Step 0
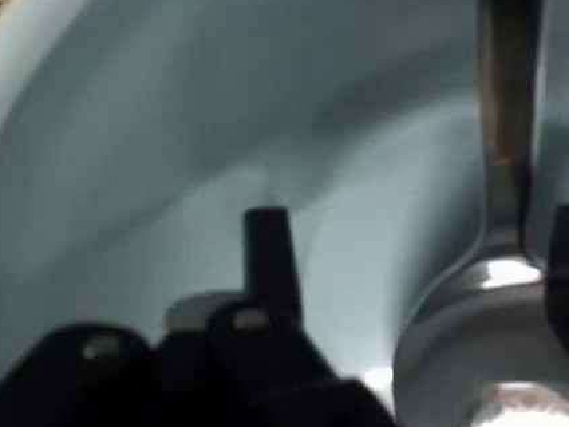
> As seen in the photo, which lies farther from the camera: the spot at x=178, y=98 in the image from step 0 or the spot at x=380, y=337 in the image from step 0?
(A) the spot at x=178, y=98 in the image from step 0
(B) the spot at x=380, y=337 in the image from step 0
(B)
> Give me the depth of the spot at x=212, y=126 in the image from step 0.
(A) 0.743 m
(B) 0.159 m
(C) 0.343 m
(B)
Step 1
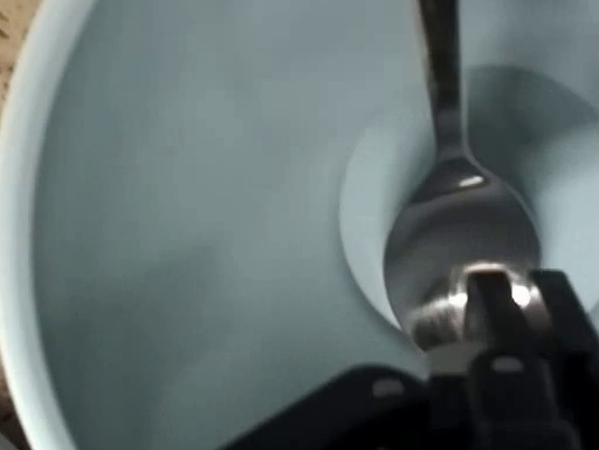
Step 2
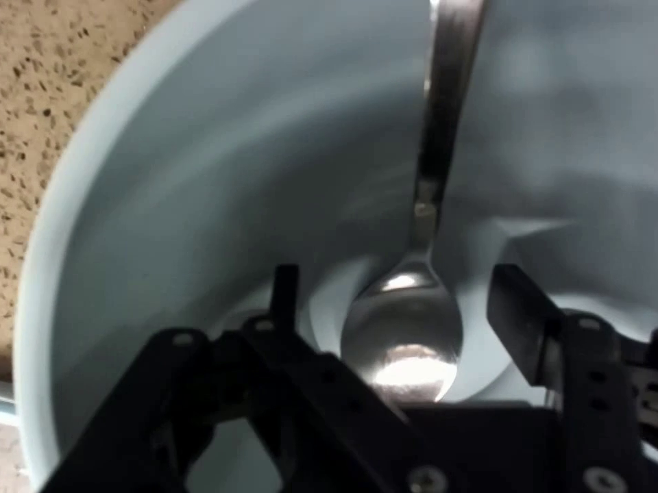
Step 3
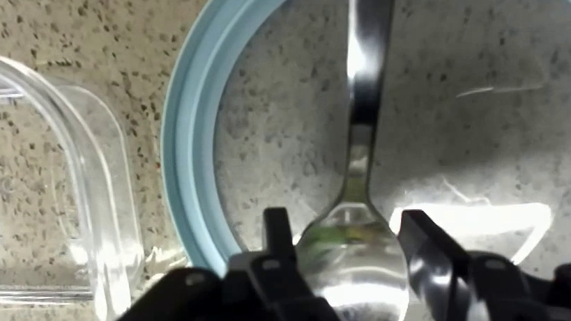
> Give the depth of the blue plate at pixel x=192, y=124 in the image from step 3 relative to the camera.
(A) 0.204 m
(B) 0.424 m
(A)
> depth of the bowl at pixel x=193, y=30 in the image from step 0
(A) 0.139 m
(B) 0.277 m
(A)
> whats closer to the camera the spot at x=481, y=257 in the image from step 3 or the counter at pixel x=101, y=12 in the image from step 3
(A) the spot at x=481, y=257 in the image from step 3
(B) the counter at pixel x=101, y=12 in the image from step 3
(A)
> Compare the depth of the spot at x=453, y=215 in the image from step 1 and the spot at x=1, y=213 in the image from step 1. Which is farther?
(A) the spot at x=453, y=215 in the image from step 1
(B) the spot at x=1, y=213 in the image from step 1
(A)
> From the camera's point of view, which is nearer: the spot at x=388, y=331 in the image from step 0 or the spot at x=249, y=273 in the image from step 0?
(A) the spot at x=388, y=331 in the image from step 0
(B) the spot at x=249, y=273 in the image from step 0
(B)
